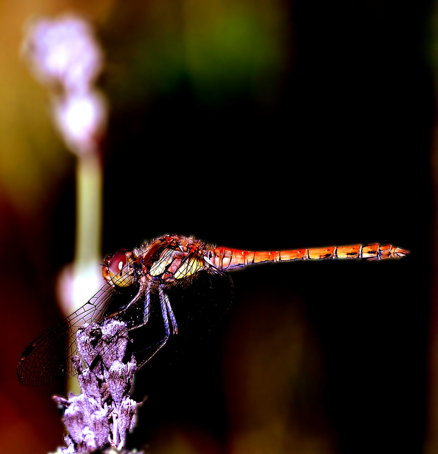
<question>Checking: how far is the dragonfly from my camera right now?</question>
<answer>3.1 inches</answer>
